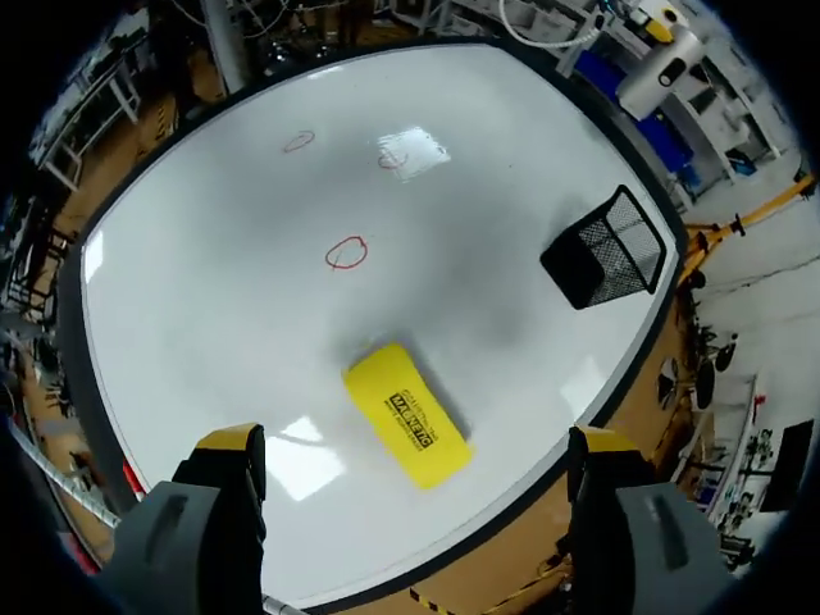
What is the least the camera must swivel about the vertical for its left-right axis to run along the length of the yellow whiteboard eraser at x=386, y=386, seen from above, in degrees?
57

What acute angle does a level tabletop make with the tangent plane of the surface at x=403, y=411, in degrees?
1

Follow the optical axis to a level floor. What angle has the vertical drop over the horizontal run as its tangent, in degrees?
76

